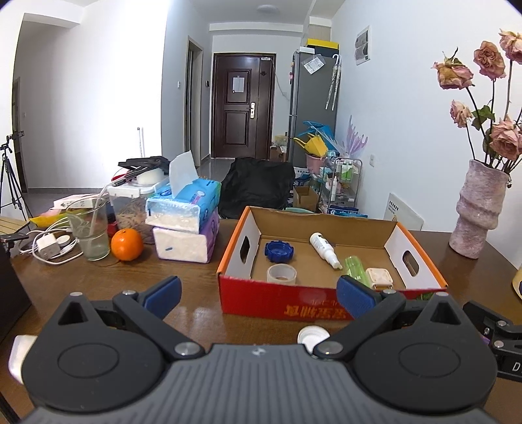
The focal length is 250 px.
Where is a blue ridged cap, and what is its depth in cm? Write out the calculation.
Location: (280, 252)
Opposite edges: (264, 252), (293, 252)
Size in the image = 293 - 264 = 29 px
True size ≈ 5.3 cm
Depth = focal length · true size / size in the image = 250 · 5.3 / 29 = 45.7 cm
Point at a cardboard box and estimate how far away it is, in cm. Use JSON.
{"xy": [381, 243], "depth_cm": 48.8}
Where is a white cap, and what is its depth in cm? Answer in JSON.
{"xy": [310, 336], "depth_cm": 27.1}
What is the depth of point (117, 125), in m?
2.319
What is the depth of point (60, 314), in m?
0.063
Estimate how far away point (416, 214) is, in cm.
111.5
